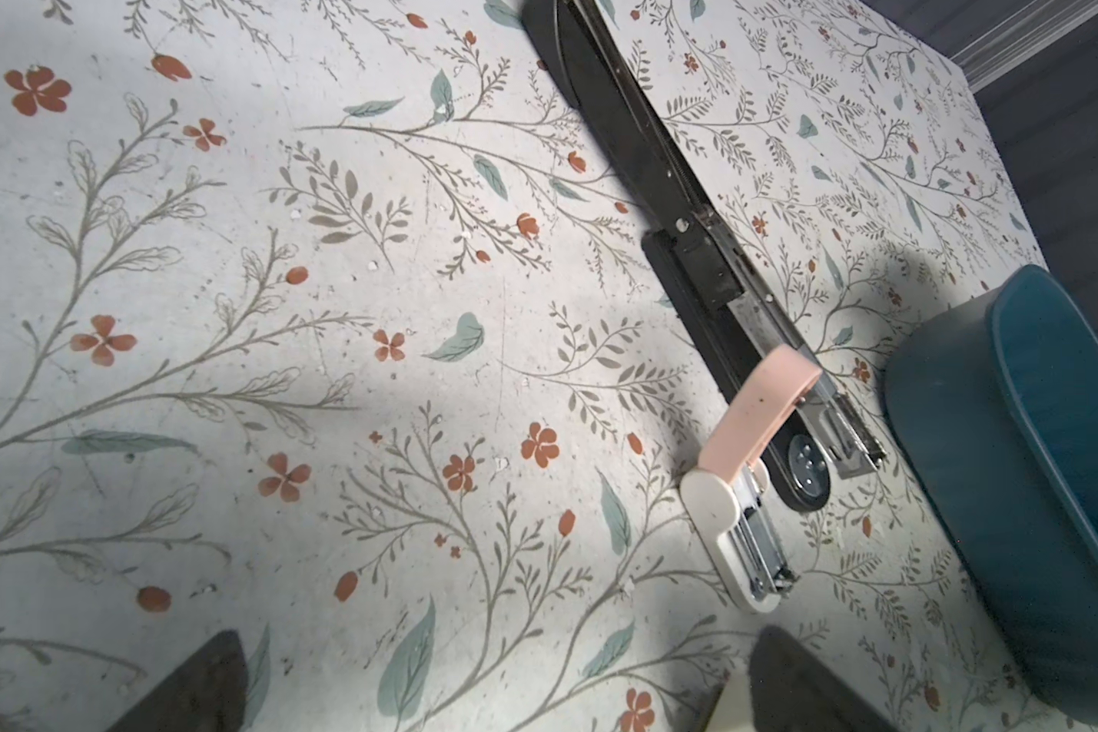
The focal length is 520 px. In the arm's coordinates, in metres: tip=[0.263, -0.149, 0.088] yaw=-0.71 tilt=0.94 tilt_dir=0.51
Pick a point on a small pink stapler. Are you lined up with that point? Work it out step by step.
Small pink stapler: at (724, 488)
Going straight down, the gripper lands at: (382, 636)
Gap right in the image ≈ 0.128 m
Gap up in the image ≈ 0.046 m
Image right, in the arm's axes = (cos(yaw), sin(yaw)) = (cos(-0.71), sin(-0.71)) = (0.758, -0.652)
Image up, in the arm's axes = (-sin(yaw), cos(yaw)) = (0.652, 0.758)
Move = gap right · image right + gap up · image up = 0.128 · (0.758, -0.652) + 0.046 · (0.652, 0.758) = (0.127, -0.049) m
New position = tip + move = (0.263, -0.149) + (0.127, -0.049) = (0.390, -0.198) m
Length of the move = √(0.127² + (-0.049)²) = 0.136 m
Lined up (within 0.02 m)? 0.136 ≥ 0.02, so no
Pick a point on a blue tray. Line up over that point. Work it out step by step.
Blue tray: at (1093, 552)
Going straight down, the gripper lands at: (382, 636)
Gap right in the image ≈ 0.326 m
Gap up in the image ≈ 0.026 m
Image right, in the arm's axes = (cos(yaw), sin(yaw)) = (cos(-0.71), sin(-0.71)) = (0.758, -0.652)
Image up, in the arm's axes = (-sin(yaw), cos(yaw)) = (0.652, 0.758)
Move = gap right · image right + gap up · image up = 0.326 · (0.758, -0.652) + 0.026 · (0.652, 0.758) = (0.264, -0.193) m
New position = tip + move = (0.263, -0.149) + (0.264, -0.193) = (0.527, -0.342) m
Length of the move = √(0.264² + (-0.193)²) = 0.327 m
Lined up already (within 0.02 m)? 0.327 ≥ 0.02, so no
